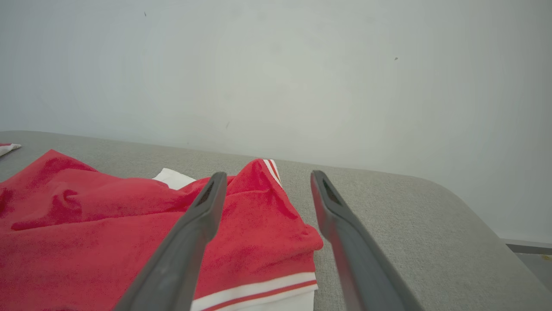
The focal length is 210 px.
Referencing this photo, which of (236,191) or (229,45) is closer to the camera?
(236,191)

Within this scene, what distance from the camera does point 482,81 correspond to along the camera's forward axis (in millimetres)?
470

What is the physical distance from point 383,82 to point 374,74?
3.0 centimetres

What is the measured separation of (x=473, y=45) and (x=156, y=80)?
29.72 inches

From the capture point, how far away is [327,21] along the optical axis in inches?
17.73

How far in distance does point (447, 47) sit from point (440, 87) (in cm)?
8.4

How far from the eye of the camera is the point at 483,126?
51.5 centimetres

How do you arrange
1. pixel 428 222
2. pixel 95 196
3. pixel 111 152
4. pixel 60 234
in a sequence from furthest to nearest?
pixel 111 152, pixel 428 222, pixel 95 196, pixel 60 234

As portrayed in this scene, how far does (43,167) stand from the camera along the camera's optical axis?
10.93 inches

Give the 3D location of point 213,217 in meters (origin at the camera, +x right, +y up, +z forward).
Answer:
(-0.026, -0.019, 0.089)

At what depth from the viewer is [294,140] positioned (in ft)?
1.917

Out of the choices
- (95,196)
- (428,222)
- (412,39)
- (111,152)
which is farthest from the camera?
(412,39)

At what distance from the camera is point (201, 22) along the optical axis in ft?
1.547

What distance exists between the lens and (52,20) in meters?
0.493

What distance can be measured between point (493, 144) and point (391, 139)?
10.52 inches

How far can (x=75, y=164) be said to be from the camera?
295 millimetres

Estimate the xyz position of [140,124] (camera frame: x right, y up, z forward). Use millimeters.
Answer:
(-395, 140, 605)

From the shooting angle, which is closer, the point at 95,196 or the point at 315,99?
the point at 95,196

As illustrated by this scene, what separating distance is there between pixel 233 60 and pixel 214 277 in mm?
485

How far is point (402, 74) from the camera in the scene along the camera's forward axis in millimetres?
483

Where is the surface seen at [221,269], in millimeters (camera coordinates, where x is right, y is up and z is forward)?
(-48, -85, 183)

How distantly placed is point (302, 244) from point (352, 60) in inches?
18.02

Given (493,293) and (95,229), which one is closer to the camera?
(95,229)
